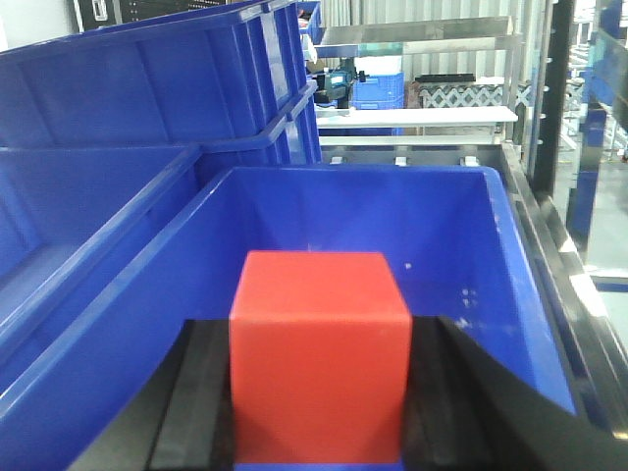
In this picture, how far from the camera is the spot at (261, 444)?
Close to 10.1 cm.
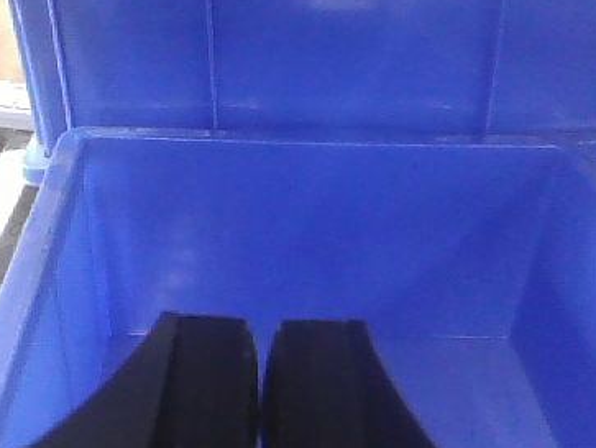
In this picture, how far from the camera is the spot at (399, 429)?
Close to 9.4 cm.
